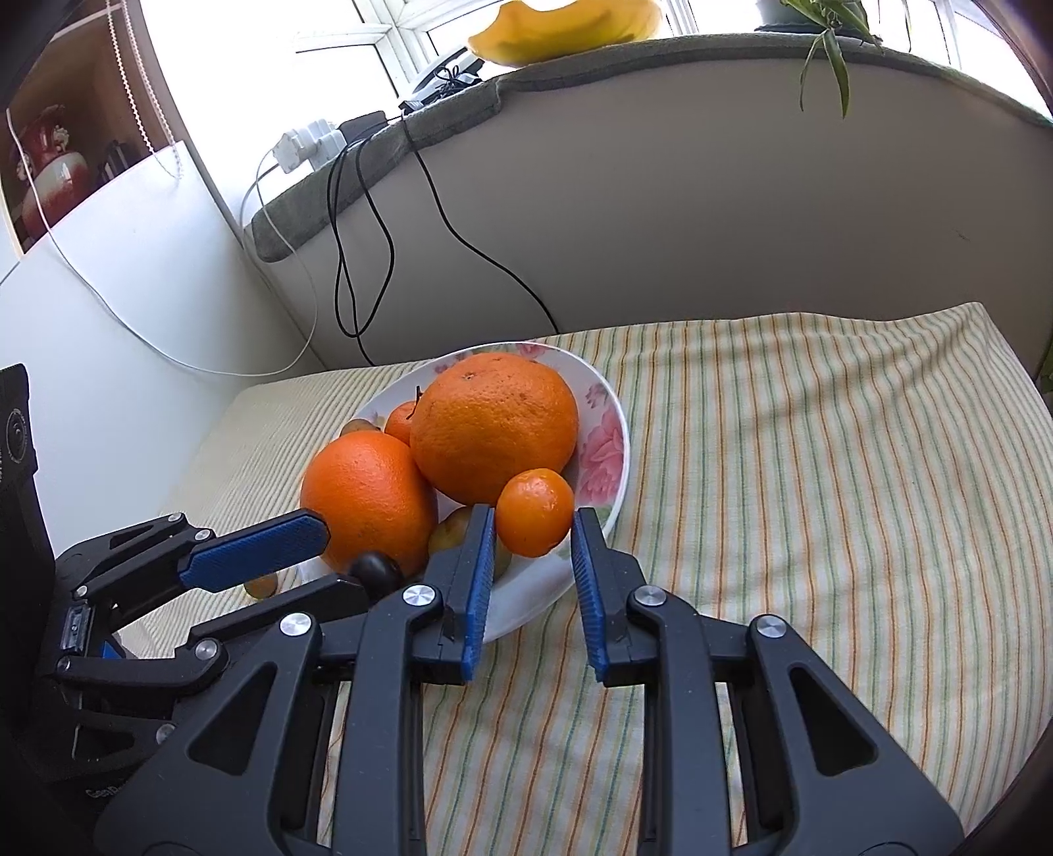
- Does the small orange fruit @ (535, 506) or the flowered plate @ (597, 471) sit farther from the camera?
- The flowered plate
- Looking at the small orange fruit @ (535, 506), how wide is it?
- 2.6 centimeters
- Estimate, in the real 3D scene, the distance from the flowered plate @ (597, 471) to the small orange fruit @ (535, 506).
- 5.6 centimeters
